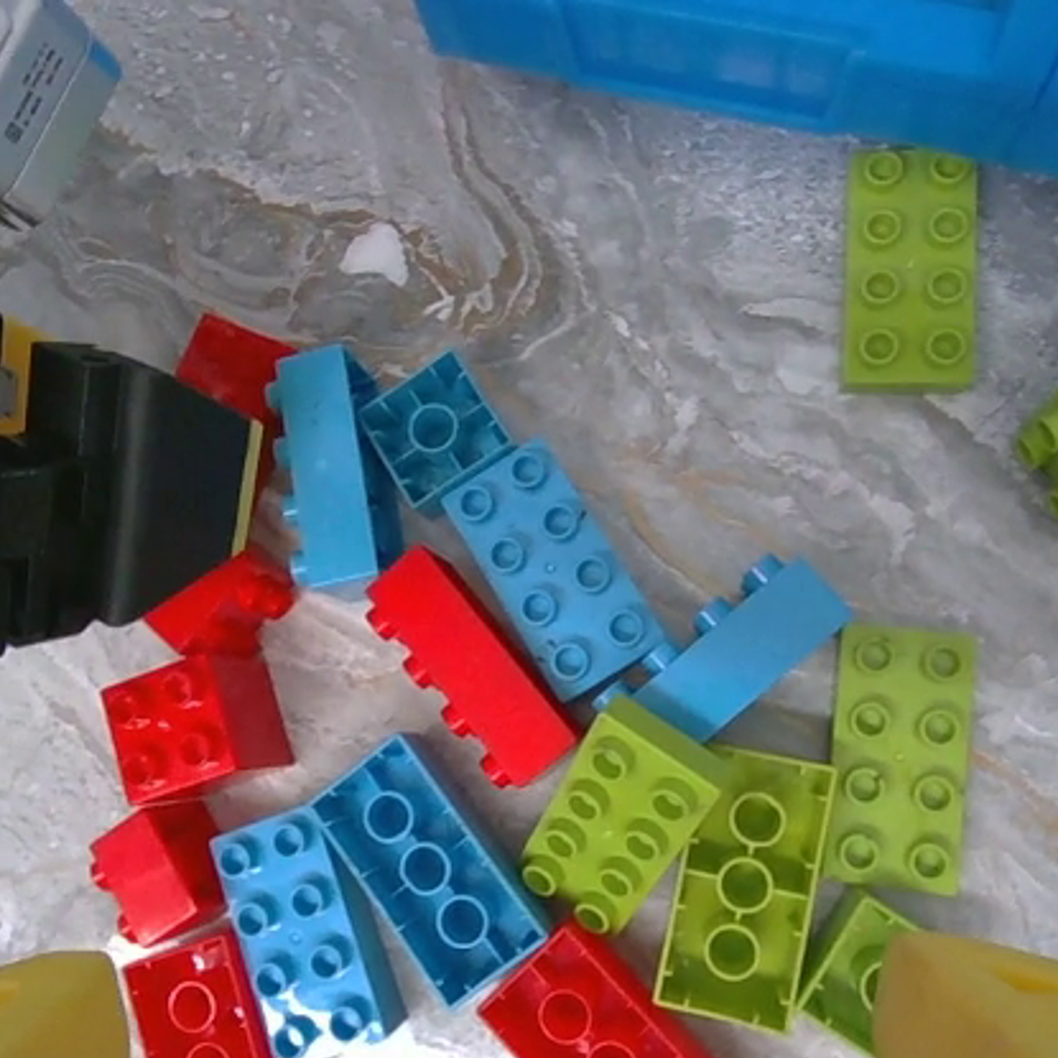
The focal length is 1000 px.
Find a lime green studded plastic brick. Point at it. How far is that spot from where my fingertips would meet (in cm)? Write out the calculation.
Where the fingertips would meet: pixel (499, 989), depth ≈ 9.3 cm
Lime green studded plastic brick: pixel (911, 197), depth ≈ 25.8 cm
Ahead = object depth - fingertip depth = 25.8 - 9.3 = 16.5 cm
Right of the fingertips ≈ 10.9 cm
Down from the fingertips ≈ -14.4 cm
Distance = √(ahead² + right² + down²) = √(16.5² + 10.9² + (-14.4)²) = 24.5 cm
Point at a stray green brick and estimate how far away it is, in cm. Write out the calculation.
Pixel: (845, 957)
Edge pixels: (831, 1029), (876, 899)
Size in pixels = √((876 - 831)² + (1029 - 899)²) = 138 px
Physical size ≈ 3.2 cm
Depth = focal length × physical size / size in pixels = 1000 × 3.2 / 138 = 23.2 cm
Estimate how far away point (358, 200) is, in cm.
30.1
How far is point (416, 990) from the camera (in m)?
0.27
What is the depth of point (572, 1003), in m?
0.24
